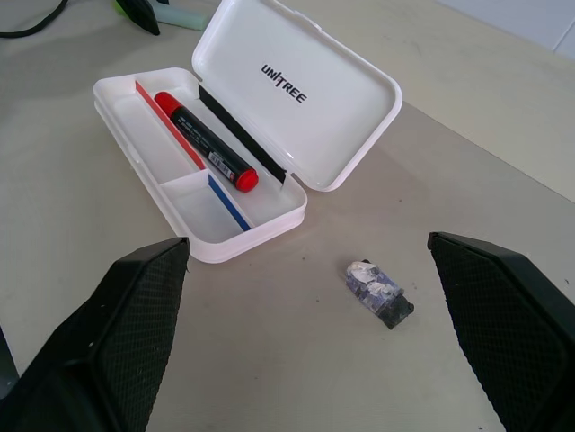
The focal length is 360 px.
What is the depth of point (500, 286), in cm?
7.0
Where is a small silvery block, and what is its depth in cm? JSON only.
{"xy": [376, 287], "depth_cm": 20.4}
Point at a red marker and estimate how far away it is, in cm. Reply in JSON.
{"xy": [205, 144], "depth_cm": 26.6}
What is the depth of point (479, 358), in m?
0.08
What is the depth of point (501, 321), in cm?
7.0
